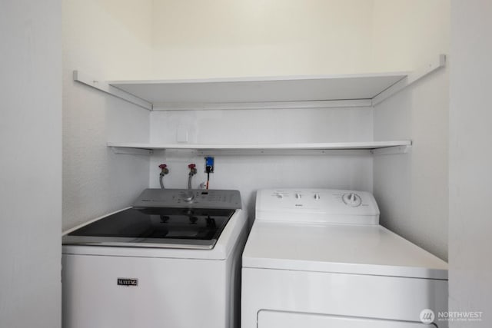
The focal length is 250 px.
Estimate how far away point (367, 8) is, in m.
1.403
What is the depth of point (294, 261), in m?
0.795
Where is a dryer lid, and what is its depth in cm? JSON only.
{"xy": [338, 250], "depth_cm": 86.7}
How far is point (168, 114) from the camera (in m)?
1.525
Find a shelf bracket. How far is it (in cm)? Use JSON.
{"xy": [111, 90], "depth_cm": 117.9}
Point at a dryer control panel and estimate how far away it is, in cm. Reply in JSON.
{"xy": [317, 206], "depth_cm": 121.5}
